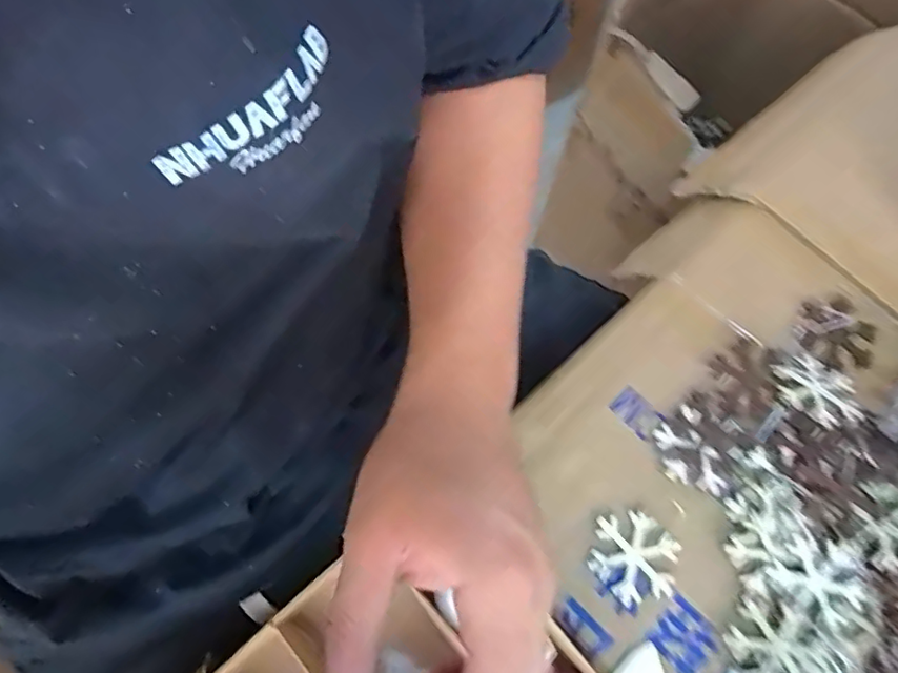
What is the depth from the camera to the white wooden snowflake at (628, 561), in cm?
37.0
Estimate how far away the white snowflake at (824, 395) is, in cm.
39.1
